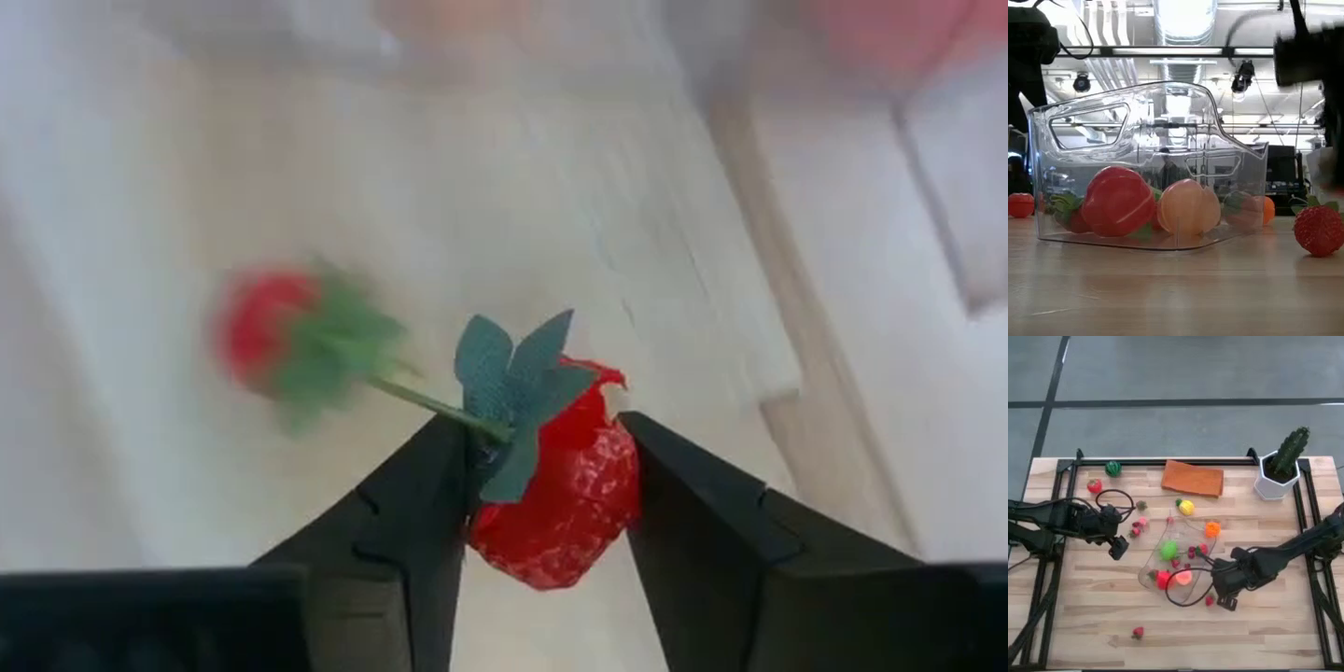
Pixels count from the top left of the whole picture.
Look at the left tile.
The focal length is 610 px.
[request] Could you estimate how far the small red strawberry near (556,504) is from the camera (mm)?
[reply] 85
